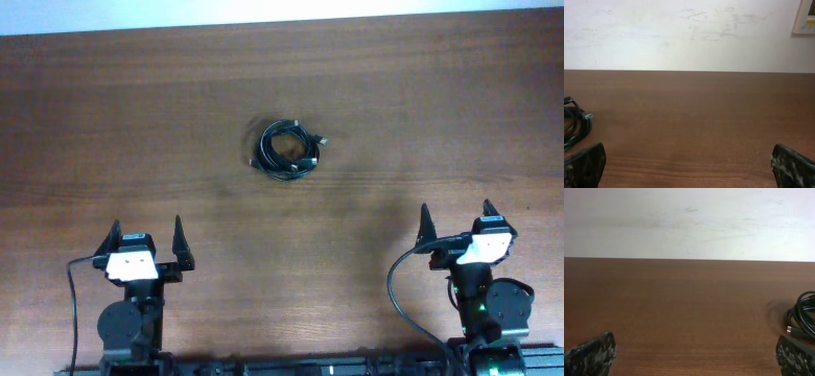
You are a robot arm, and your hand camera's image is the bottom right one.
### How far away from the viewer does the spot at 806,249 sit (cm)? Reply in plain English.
Close to 57.6 centimeters.

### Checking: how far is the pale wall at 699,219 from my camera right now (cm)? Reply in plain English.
Looks like 56.4 centimeters.

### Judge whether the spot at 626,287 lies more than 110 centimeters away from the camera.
No

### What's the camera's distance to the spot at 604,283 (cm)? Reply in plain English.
It's roughly 49.6 centimeters from the lens.

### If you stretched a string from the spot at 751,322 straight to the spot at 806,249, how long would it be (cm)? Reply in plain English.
Just about 42.7 centimeters.

